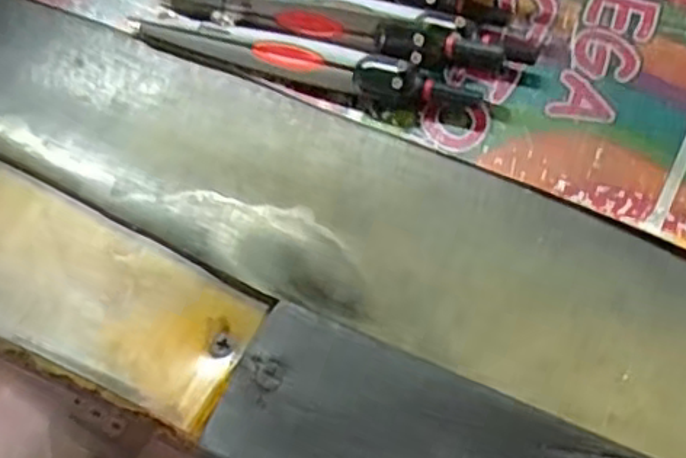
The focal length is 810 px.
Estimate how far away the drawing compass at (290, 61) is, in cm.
27.9
